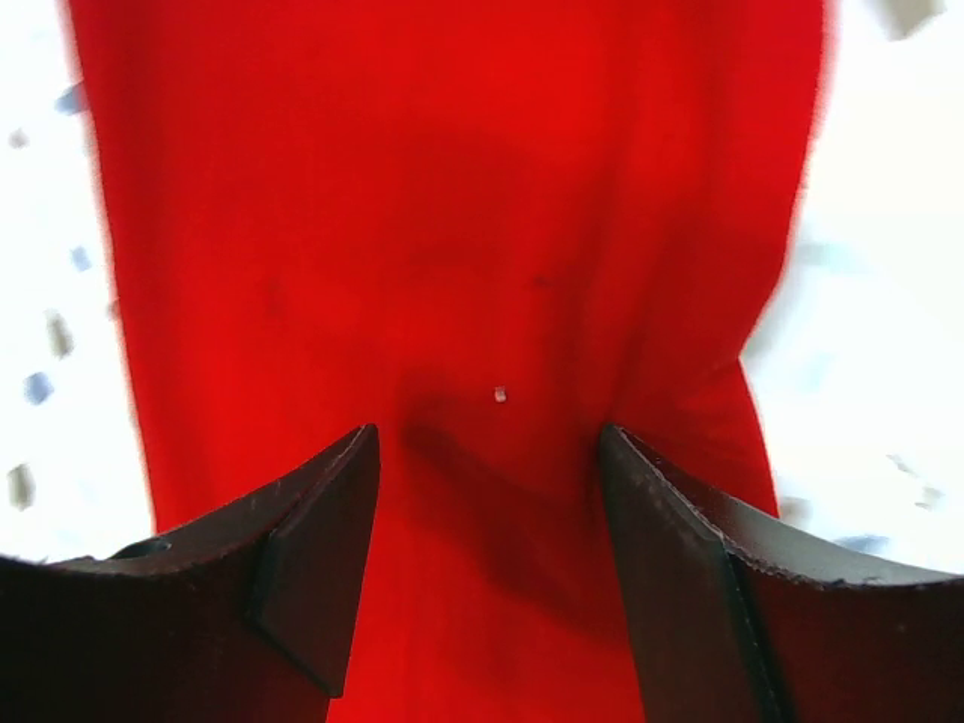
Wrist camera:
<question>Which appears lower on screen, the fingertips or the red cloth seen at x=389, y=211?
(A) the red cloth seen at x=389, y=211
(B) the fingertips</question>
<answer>(B)</answer>
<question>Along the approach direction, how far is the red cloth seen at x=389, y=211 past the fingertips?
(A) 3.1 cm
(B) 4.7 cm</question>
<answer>(B)</answer>
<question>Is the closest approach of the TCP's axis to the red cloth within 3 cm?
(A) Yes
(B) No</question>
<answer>(B)</answer>
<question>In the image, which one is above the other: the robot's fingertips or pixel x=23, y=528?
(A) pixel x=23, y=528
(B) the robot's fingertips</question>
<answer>(B)</answer>
